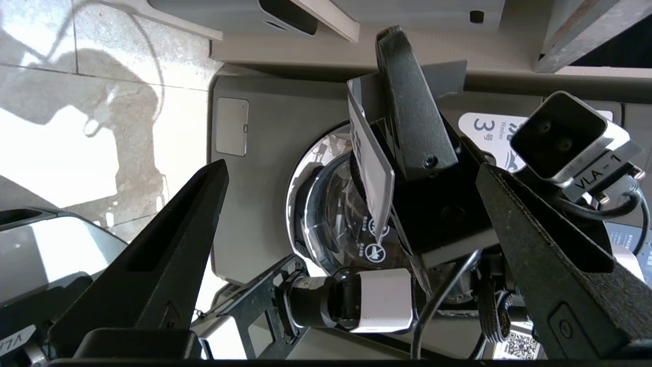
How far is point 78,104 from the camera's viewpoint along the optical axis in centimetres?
69.4

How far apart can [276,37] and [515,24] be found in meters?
0.520

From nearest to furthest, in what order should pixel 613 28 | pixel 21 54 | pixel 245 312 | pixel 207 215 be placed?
pixel 207 215 < pixel 613 28 < pixel 245 312 < pixel 21 54

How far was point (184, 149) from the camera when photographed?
0.979 meters

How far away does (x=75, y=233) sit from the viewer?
0.470m

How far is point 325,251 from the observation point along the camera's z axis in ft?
2.961

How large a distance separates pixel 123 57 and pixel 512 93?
0.869 m

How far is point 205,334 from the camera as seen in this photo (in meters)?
0.411

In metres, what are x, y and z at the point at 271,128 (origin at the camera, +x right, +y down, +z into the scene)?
(-0.142, -0.154, 0.877)

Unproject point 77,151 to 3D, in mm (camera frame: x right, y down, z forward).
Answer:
(-526, -74, 701)

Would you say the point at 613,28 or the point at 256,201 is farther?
the point at 256,201

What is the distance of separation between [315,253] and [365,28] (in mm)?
565

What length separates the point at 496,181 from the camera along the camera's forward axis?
0.378ft

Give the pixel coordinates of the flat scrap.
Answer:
(369, 168)

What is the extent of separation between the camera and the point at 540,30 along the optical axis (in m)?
0.585

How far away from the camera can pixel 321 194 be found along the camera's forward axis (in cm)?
86.4

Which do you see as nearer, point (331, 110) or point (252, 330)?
point (252, 330)

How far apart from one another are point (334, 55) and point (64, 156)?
0.618 metres
